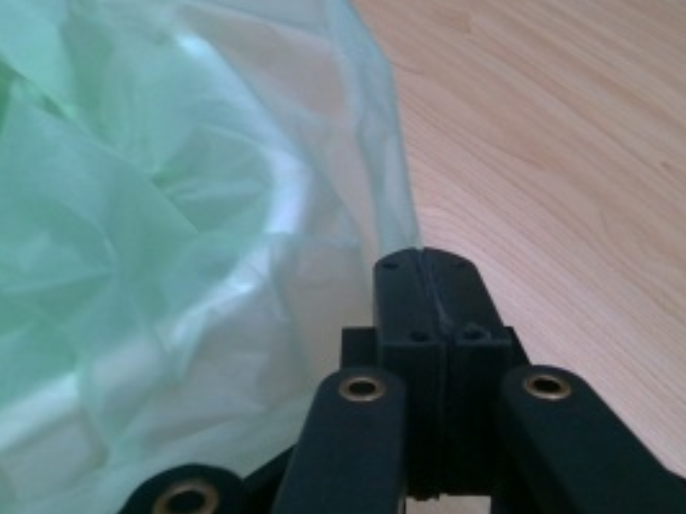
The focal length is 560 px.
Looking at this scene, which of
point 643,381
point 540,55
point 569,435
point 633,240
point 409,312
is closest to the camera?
point 569,435

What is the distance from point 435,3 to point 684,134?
0.695 ft

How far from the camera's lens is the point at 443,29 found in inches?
16.24

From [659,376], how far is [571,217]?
96 mm

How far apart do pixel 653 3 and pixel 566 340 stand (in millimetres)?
326

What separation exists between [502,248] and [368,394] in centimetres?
23.6

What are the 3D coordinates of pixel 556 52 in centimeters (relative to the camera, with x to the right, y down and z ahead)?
(15.4, -14.7, 39.2)

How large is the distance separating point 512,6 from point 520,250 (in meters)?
0.24

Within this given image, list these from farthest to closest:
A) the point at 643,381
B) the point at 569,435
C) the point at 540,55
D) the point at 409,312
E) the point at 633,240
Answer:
the point at 540,55
the point at 633,240
the point at 643,381
the point at 409,312
the point at 569,435

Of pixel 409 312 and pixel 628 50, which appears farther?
pixel 628 50

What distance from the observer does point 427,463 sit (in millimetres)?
78

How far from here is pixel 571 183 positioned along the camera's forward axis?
31.5 centimetres

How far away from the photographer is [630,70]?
376 millimetres

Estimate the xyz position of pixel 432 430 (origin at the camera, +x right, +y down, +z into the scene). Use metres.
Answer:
(0.013, 0.024, 0.078)

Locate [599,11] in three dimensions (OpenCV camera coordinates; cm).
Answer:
(20.0, -19.1, 42.2)

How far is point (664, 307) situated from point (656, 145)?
120mm

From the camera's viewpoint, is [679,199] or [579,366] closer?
[579,366]

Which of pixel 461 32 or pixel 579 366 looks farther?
pixel 461 32

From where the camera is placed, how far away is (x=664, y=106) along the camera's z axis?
0.35 meters

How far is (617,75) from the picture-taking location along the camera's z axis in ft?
1.23

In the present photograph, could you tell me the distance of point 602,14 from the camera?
1.378ft

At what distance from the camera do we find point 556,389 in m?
0.07

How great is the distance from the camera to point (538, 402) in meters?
0.07
